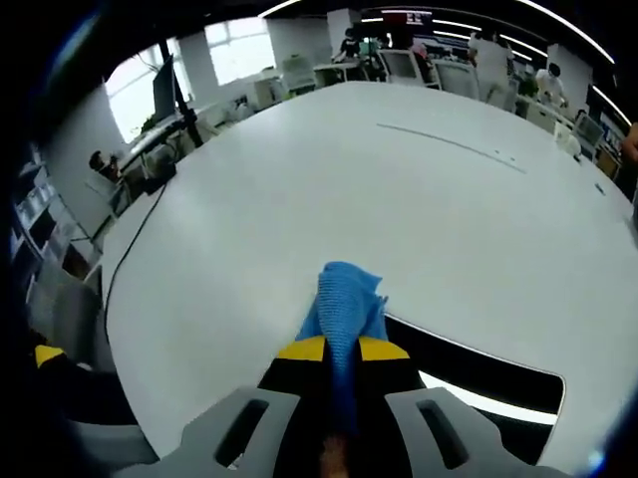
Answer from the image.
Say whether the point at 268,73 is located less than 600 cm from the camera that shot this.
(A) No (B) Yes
B
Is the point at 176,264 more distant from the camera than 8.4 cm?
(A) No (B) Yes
B
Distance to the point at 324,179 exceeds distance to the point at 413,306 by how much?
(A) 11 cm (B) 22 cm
A
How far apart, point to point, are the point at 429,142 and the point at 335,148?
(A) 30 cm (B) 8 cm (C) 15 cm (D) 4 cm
C
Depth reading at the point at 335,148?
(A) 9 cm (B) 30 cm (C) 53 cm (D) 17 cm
B
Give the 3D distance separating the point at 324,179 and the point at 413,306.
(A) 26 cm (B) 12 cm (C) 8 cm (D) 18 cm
D
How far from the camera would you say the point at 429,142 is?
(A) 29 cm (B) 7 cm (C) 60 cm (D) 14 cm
A
